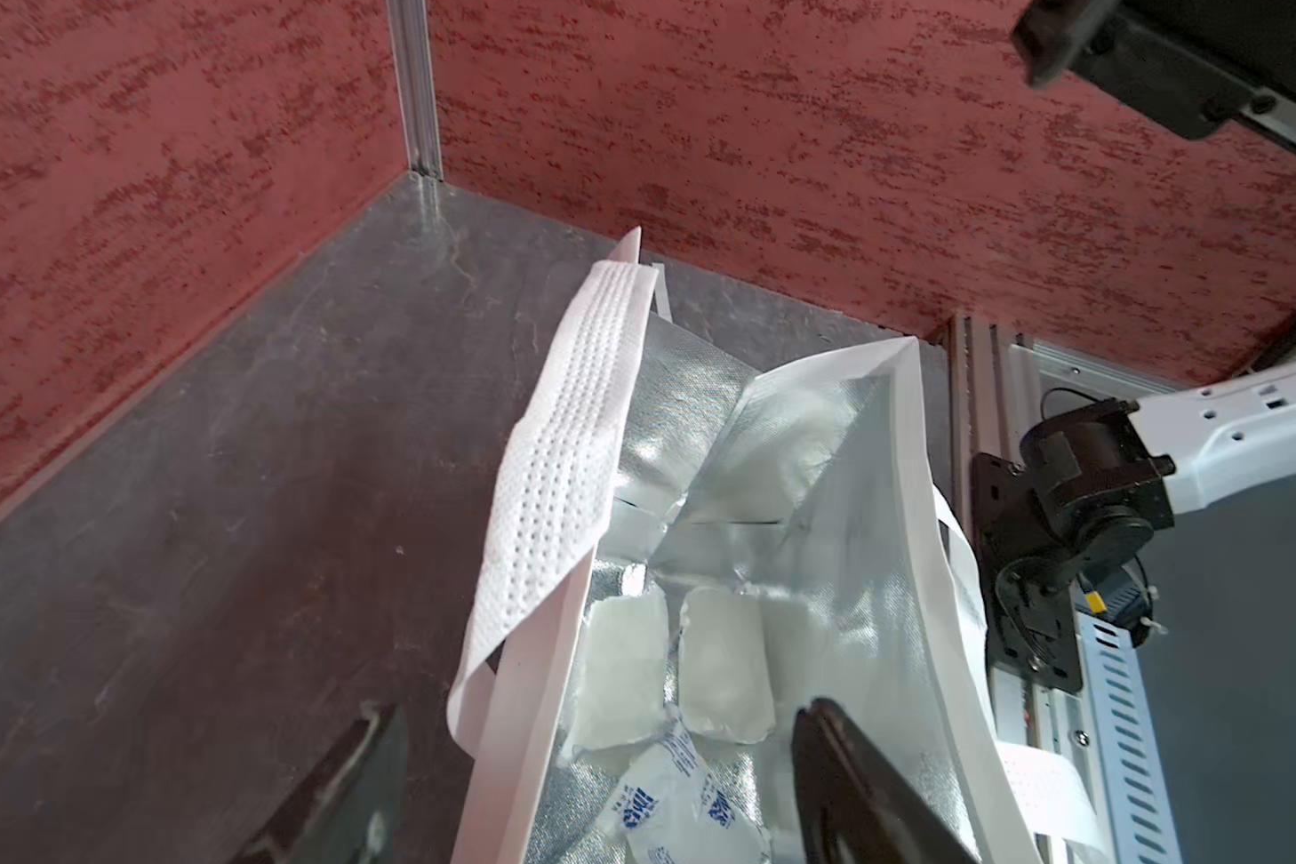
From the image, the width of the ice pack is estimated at 2.4in.
